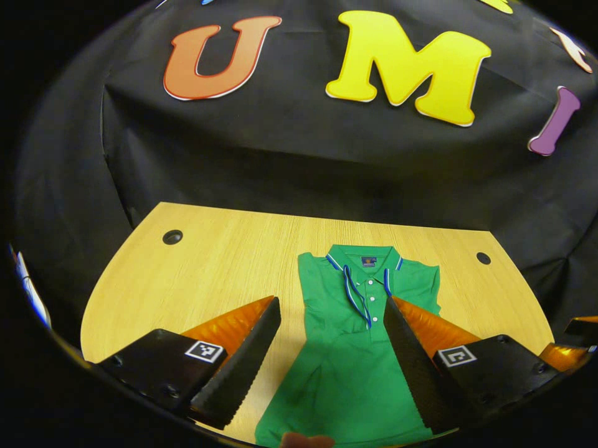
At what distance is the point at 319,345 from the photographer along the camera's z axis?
0.261 meters

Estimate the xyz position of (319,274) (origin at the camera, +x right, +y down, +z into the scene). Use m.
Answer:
(0.039, 0.111, 0.375)

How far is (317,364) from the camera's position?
23.3 centimetres

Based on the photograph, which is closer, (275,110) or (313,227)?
(275,110)

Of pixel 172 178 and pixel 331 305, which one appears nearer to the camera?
pixel 331 305

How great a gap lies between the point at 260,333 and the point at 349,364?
0.241 meters

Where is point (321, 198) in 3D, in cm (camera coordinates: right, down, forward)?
(5.0, -6.7, 45.7)

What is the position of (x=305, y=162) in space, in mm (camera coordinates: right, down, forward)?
(10, -143, 392)

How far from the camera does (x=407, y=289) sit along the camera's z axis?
0.347 metres

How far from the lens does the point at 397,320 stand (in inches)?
3.84

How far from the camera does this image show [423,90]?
0.774ft

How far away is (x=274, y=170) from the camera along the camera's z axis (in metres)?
0.413

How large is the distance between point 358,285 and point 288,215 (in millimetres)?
263

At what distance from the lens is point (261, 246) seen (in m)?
0.426

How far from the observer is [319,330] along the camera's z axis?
283 millimetres

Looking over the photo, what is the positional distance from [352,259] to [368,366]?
0.252 metres

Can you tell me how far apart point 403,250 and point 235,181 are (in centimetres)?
44.4

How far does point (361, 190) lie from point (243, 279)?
327mm

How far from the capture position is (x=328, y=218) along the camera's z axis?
0.518 metres

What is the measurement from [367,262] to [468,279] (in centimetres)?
28.5

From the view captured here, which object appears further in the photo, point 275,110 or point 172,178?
point 172,178
